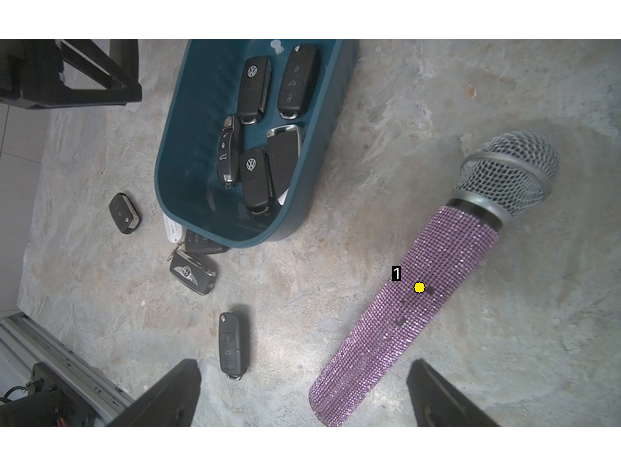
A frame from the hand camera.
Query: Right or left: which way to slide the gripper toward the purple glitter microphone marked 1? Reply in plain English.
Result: From what I can see, right.
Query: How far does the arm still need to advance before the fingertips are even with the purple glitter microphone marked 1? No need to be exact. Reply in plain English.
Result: 6 cm along the approach axis.
